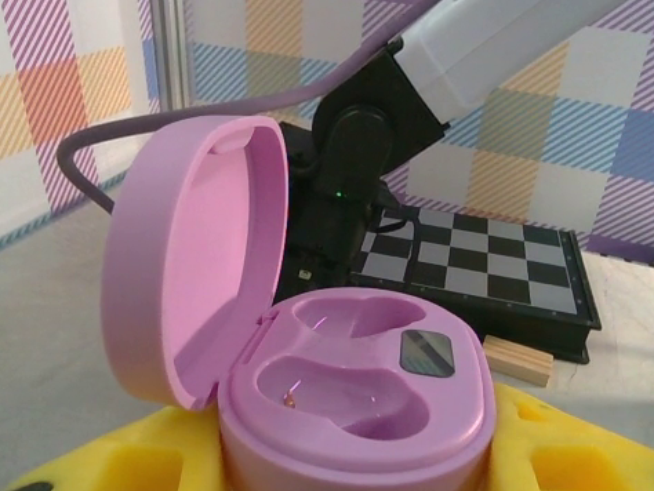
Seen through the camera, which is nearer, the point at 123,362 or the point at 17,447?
the point at 123,362

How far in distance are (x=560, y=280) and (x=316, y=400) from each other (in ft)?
1.65

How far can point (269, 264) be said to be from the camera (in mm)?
112

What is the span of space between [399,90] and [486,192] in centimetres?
51.0

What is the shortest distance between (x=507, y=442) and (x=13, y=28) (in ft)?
2.24

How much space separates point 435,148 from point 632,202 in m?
0.27

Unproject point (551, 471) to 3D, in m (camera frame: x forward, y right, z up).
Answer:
(0.069, 0.029, -0.029)

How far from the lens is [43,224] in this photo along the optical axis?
2.257 ft

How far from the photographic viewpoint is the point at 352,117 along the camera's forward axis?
0.911ft

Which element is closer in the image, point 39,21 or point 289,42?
point 39,21

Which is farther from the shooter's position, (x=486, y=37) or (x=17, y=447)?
(x=17, y=447)

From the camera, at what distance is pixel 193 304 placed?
0.09 metres

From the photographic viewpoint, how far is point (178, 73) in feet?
2.69

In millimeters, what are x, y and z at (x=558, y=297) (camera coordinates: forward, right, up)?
(500, 217, -49)

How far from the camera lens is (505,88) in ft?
2.23

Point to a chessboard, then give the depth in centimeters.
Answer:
[486, 266], 53.7 centimeters

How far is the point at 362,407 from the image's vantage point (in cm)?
7.7

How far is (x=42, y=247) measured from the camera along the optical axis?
1.994 feet

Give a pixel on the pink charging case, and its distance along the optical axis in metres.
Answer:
(362, 417), 0.076 metres
